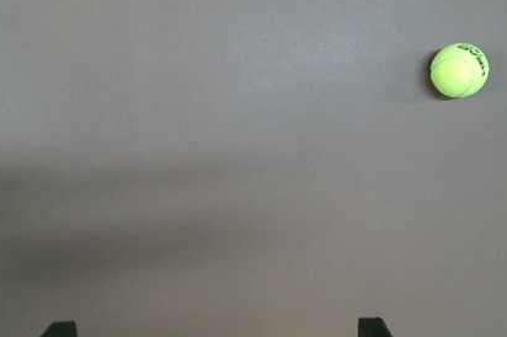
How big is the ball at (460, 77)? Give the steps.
Physical span ≈ 6.4 cm
Endpoints: (460, 43), (460, 97)
Apparent span = 97 − 43 = 54 px
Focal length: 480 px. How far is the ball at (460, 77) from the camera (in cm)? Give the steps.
Distance from the camera = focal length × physical span / apparent span = 480 × 6.4 / 54 = 56.9 cm
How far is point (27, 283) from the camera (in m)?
0.66
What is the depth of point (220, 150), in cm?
63.2
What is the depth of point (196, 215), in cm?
64.3
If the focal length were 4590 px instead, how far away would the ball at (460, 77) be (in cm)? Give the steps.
Distance from the camera = focal length × physical span / apparent span = 4590 × 6.4 / 54 = 544.0 cm
